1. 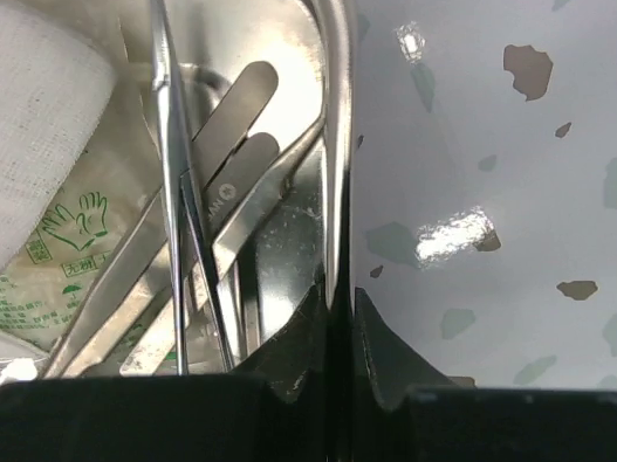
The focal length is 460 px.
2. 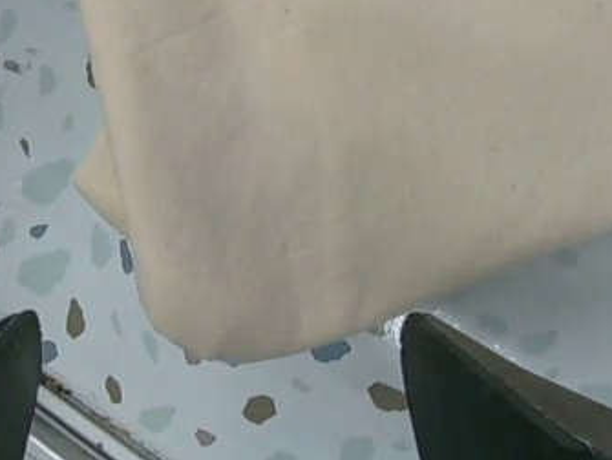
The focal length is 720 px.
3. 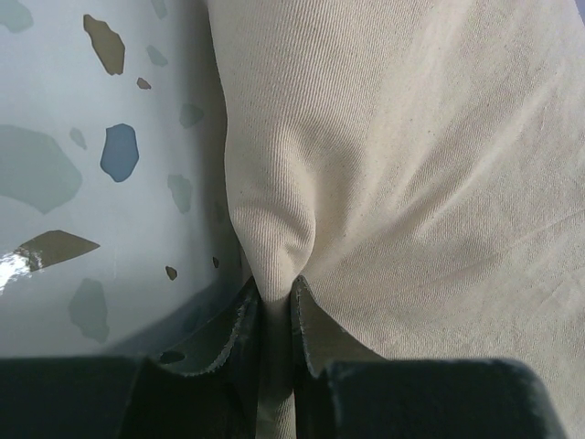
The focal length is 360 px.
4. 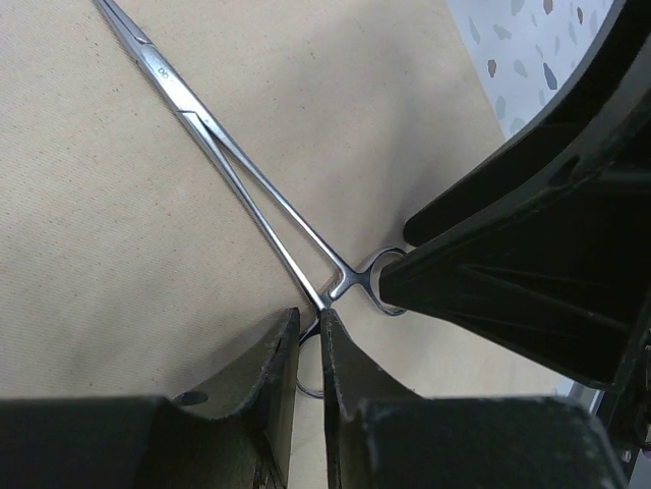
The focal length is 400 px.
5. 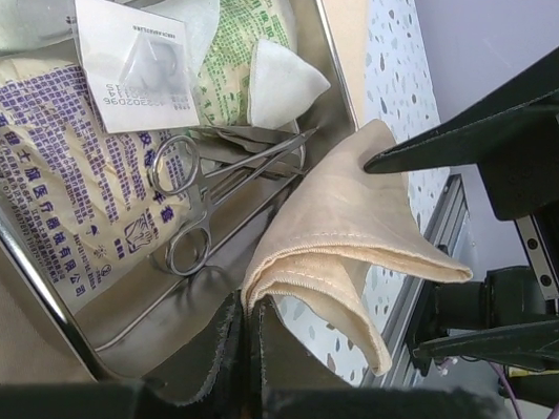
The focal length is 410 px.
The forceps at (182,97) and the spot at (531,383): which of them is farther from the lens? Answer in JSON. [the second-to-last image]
{"value": "spot at (531,383)"}
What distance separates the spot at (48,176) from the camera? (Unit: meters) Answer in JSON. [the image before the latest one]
{"value_m": 0.106}
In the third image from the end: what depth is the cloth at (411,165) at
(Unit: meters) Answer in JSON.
{"value_m": 0.155}
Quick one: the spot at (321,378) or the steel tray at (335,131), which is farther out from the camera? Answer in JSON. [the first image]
{"value": "steel tray at (335,131)"}
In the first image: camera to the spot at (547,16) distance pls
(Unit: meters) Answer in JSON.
{"value_m": 0.122}
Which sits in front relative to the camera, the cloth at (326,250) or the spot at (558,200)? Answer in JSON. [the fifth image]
{"value": "cloth at (326,250)"}
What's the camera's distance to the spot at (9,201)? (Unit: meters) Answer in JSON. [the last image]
{"value_m": 0.125}
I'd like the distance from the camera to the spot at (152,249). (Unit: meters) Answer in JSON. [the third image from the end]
{"value_m": 0.103}
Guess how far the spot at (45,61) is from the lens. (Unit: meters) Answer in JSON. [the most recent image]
{"value_m": 0.138}
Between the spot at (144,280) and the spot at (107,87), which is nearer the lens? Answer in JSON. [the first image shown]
{"value": "spot at (107,87)"}
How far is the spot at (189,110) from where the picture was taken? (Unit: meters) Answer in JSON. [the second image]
{"value_m": 0.210}
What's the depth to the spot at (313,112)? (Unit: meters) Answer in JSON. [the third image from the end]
{"value_m": 0.112}
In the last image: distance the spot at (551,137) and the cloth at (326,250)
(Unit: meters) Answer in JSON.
{"value_m": 0.139}
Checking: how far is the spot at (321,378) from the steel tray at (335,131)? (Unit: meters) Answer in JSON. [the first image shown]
{"value_m": 0.075}
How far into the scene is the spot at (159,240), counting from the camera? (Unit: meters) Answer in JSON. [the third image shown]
{"value_m": 0.106}
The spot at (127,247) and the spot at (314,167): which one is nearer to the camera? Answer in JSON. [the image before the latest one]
{"value": "spot at (127,247)"}
